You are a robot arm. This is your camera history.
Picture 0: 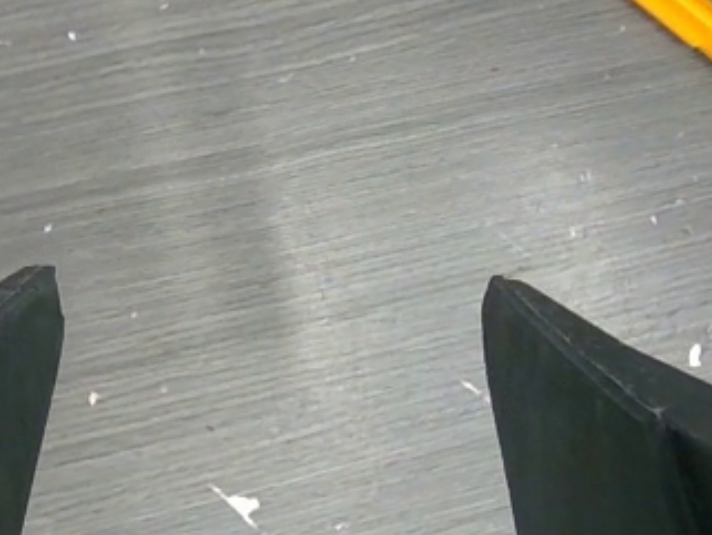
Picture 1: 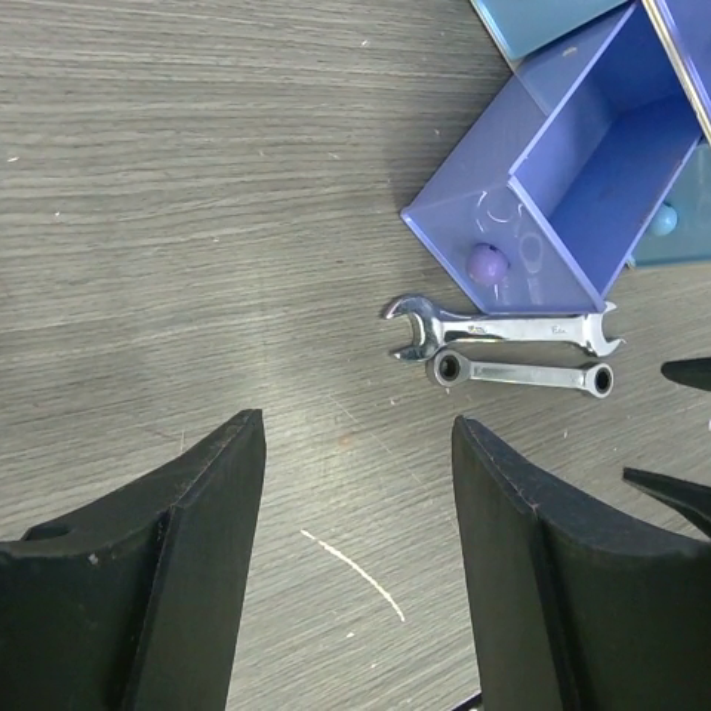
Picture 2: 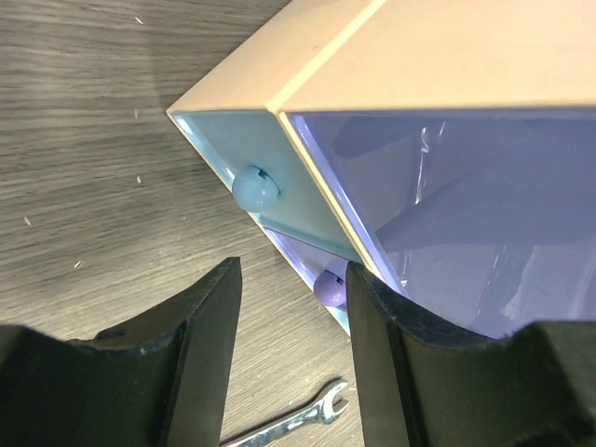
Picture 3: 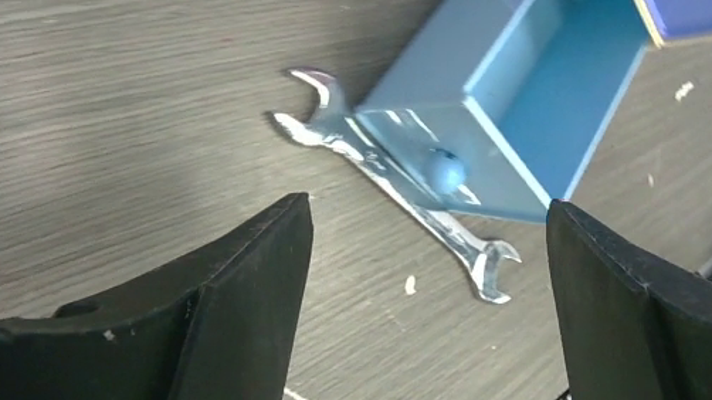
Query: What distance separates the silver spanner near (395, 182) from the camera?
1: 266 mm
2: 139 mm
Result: 1: 266 mm
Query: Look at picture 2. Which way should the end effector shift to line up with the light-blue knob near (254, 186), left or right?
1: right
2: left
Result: 2: left
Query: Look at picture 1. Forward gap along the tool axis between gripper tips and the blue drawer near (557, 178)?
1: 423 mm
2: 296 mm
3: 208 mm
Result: 3: 208 mm
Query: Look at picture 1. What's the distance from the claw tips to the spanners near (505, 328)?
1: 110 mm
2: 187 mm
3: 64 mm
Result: 2: 187 mm
